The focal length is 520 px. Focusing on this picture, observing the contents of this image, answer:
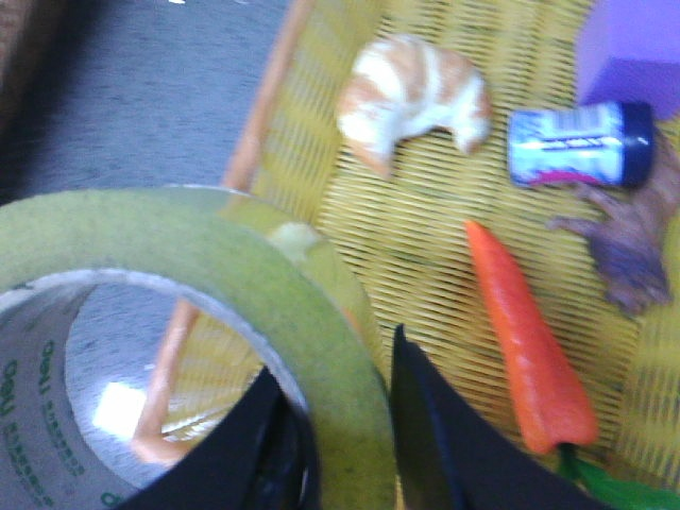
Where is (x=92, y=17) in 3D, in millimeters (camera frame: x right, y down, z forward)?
(-196, -181, 424)

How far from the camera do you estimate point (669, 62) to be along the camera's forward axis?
29.2cm

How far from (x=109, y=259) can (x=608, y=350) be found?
1.036ft

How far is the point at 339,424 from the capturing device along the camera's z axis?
9.6cm

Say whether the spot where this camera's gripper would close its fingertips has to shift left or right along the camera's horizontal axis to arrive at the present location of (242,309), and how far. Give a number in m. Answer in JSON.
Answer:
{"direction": "left", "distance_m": 0.020}

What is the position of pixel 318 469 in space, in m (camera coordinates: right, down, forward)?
(-0.003, 0.042, 0.097)

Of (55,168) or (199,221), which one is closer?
(199,221)

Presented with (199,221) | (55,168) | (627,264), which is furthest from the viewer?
(55,168)

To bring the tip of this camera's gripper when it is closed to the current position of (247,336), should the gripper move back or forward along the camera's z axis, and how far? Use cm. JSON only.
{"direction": "back", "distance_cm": 2.0}

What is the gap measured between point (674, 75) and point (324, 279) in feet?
0.96

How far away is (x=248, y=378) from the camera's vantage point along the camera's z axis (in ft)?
1.06

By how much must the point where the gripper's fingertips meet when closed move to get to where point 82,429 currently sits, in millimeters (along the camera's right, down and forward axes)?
(-76, 22, 36)

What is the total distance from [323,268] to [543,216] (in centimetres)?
27.9

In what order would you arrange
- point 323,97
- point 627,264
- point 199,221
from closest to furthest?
point 199,221 → point 627,264 → point 323,97

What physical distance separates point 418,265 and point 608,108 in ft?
0.47

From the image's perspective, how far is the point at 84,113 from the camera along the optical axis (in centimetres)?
40.3

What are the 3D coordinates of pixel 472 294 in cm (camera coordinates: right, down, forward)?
(8.7, 3.4, 33.8)

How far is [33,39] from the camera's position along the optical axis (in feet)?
1.25

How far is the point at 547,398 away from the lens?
285 millimetres

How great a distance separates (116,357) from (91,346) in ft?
0.06

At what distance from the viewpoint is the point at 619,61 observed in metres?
0.30

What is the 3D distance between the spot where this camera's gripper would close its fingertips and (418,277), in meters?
0.23

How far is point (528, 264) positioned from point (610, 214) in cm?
5.6

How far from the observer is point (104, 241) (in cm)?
9.4

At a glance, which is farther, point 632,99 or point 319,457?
point 632,99

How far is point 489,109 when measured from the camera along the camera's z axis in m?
0.34
